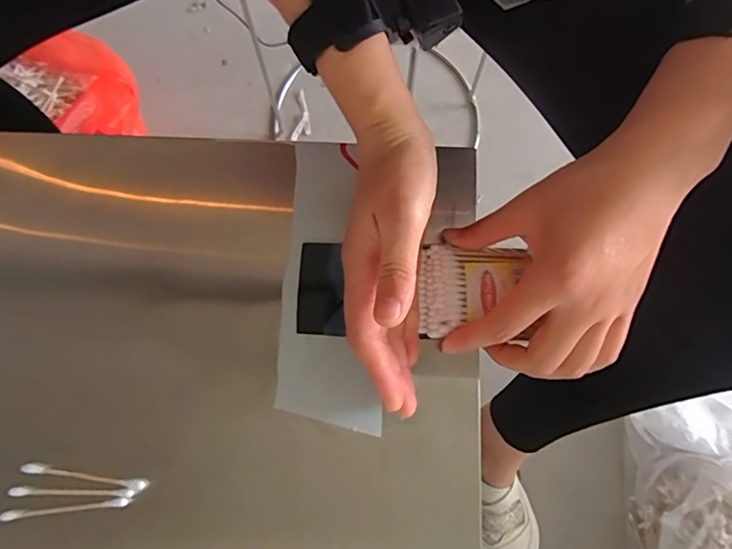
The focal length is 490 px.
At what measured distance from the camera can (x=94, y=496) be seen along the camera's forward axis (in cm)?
29.1

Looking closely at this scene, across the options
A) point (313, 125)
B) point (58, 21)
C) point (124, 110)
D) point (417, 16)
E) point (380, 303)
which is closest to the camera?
point (380, 303)

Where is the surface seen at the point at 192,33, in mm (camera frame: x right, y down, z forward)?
(-320, -447, 897)

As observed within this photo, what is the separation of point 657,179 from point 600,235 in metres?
0.04

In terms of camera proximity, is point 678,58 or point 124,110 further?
point 124,110

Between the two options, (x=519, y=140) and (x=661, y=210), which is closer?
(x=661, y=210)

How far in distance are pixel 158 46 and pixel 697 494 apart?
3.481ft

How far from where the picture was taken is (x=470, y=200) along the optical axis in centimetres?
33.1

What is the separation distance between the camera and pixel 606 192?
25.1cm

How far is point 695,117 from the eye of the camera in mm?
241

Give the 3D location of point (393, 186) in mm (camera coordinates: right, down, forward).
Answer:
(14, -45, 250)

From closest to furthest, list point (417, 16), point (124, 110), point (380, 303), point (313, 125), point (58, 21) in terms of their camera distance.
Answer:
point (380, 303) → point (417, 16) → point (58, 21) → point (124, 110) → point (313, 125)

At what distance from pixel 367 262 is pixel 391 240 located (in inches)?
0.83

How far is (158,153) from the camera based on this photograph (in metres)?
0.35

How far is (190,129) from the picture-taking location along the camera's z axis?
0.86m

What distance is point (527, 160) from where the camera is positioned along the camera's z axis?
2.931ft

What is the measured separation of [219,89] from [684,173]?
0.82 meters

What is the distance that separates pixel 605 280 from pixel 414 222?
0.343ft

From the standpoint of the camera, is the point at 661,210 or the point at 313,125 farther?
the point at 313,125

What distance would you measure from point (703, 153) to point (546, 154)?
26.18 inches

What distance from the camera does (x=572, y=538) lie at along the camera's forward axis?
0.72 m

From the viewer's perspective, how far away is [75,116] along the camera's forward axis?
67.2 cm

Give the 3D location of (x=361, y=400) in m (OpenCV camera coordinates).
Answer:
(-0.003, 0.078, 0.306)
